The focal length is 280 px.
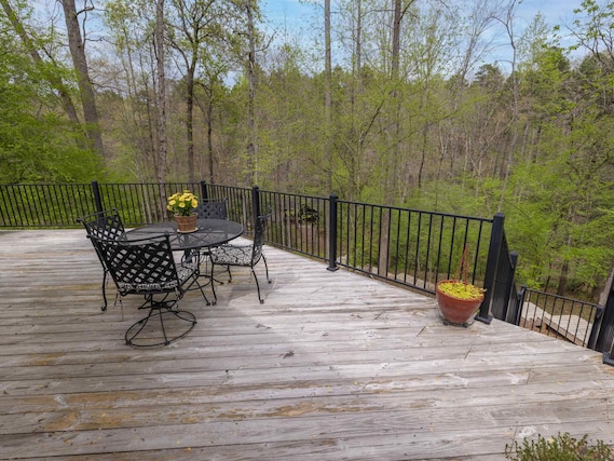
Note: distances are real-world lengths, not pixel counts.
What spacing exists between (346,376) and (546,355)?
1473 mm

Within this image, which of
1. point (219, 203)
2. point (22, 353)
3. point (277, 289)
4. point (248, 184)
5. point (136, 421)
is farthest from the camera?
point (248, 184)

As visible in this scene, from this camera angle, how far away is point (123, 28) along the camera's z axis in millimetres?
10017

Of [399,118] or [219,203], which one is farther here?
[399,118]

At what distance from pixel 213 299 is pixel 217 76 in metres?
10.4

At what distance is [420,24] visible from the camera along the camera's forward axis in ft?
20.9

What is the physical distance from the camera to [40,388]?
1.83 meters

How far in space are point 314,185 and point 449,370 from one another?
326 inches

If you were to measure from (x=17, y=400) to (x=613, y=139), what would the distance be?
1091cm

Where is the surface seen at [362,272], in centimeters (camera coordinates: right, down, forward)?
(69, 52, 347)

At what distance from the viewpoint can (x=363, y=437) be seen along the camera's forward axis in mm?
1421

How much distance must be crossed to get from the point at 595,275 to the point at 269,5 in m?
13.0

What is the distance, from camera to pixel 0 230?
587 centimetres

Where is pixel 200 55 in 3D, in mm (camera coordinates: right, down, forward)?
(-3612, -5976, 9915)

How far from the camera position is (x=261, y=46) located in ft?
28.9

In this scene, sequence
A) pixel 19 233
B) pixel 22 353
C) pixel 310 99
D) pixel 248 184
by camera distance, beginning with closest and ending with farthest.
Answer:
pixel 22 353 → pixel 19 233 → pixel 310 99 → pixel 248 184

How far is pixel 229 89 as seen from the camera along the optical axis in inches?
443

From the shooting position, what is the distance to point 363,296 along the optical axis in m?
2.91

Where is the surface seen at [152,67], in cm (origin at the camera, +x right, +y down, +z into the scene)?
(-579, -616, 1107)

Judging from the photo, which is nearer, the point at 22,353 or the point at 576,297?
the point at 22,353

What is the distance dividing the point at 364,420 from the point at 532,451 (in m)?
0.78

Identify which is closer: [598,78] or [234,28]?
[598,78]

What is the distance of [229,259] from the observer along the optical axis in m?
2.91
